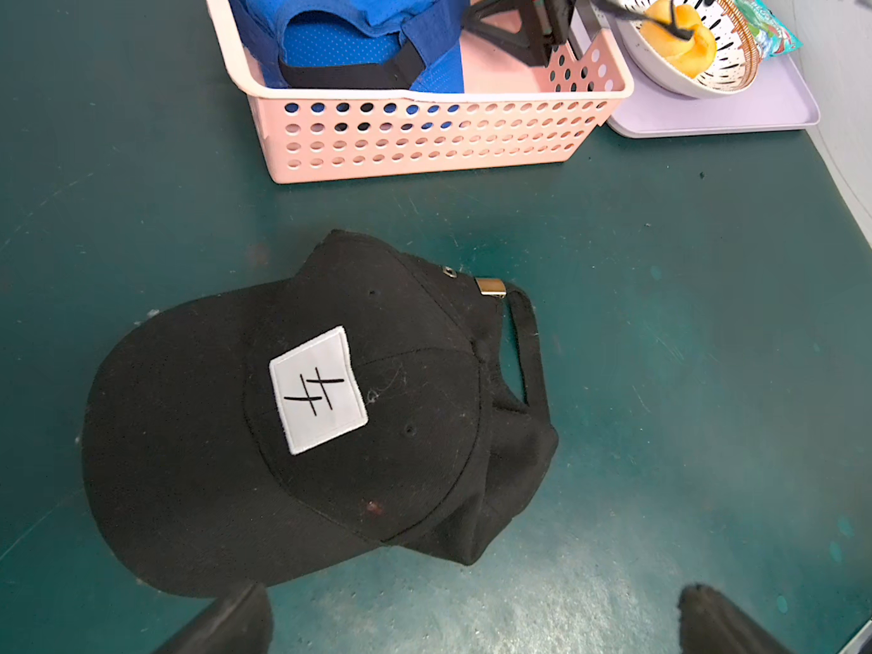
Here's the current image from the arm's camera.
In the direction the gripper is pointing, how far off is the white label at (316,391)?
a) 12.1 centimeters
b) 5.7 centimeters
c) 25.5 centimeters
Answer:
a
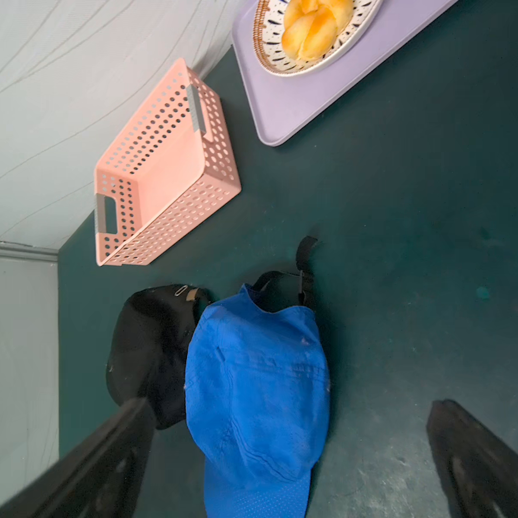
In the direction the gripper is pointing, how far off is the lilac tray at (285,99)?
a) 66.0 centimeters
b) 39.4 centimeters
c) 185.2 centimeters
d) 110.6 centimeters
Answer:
b
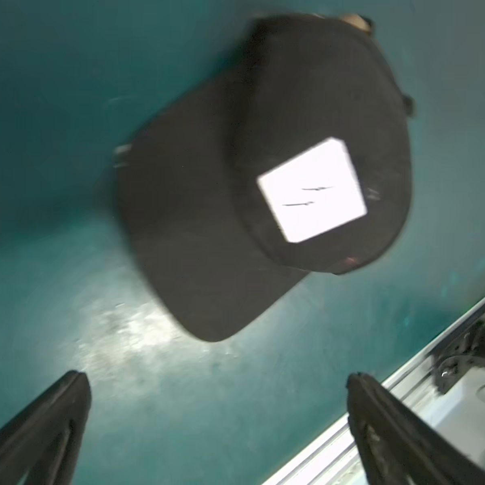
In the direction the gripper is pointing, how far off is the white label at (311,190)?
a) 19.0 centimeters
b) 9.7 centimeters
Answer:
b
